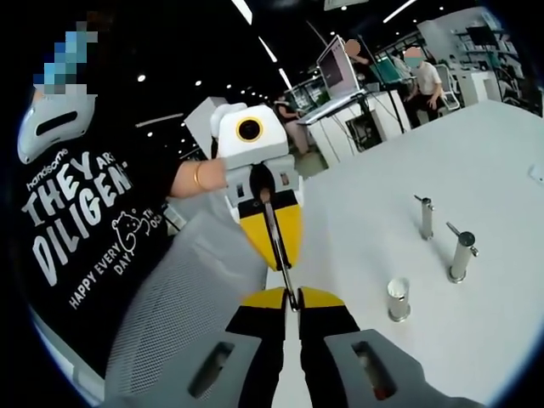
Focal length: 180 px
Query: Estimate the real-world distance between the bare pin located at (x=398, y=297) and the point at (x=326, y=193). Round it.
Result: About 14 in
Query: I'm trying to figure out if the bare pin located at (x=398, y=297) or the point at (x=232, y=140) is closer to the camera. Which?
Result: The bare pin located at (x=398, y=297)
Query: Can you estimate how far the point at (x=411, y=191) is from the point at (x=365, y=116)? Round it.
Result: About 25 in
Query: Compute the norm of the vector from the point at (x=194, y=116) to the point at (x=232, y=140). Round it.
Result: About 179 in
Query: Which of these is closer to the viewer: the point at (x=361, y=177) or the point at (x=365, y=116)?
Result: The point at (x=361, y=177)
Query: Out of the point at (x=386, y=283) and the point at (x=326, y=193), which is closer in?
Result: The point at (x=386, y=283)
Query: If you measured from the camera, would the point at (x=411, y=191) or the point at (x=194, y=116) be closer?
Result: The point at (x=411, y=191)
Query: What's the straight distance from the point at (x=361, y=177) over to the point at (x=386, y=283)? Round it.
Result: About 12 in
